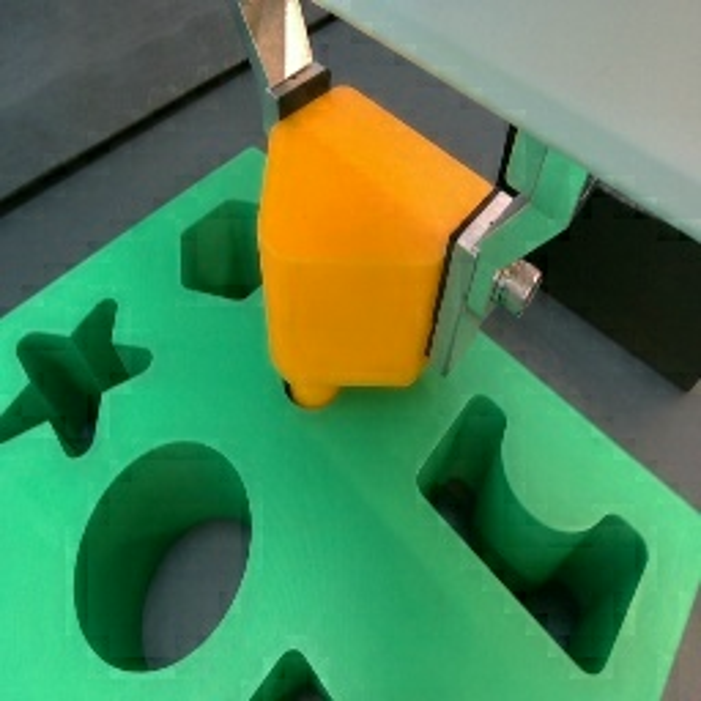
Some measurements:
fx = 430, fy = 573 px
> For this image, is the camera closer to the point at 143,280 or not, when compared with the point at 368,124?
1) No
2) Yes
1) No
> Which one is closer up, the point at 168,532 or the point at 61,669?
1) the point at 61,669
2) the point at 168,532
1) the point at 61,669
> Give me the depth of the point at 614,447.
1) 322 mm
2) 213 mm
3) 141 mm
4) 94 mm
3) 141 mm
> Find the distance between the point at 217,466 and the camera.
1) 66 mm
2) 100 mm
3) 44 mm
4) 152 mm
4) 152 mm
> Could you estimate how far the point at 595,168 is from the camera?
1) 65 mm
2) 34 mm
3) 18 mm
1) 65 mm
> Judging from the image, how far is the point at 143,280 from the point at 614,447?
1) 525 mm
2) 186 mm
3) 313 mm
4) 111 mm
2) 186 mm
